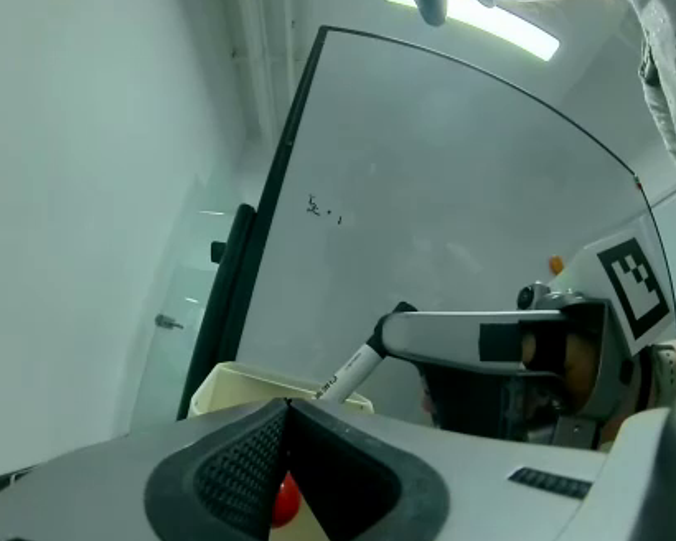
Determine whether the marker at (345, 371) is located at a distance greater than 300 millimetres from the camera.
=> nope
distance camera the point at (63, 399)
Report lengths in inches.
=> approx. 28.6 inches
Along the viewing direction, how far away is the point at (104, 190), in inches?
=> approx. 37.6 inches
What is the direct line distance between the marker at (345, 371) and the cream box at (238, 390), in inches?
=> approx. 3.3 inches
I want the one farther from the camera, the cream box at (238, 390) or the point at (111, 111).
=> the point at (111, 111)
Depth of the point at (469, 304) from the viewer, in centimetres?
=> approx. 29.6 centimetres
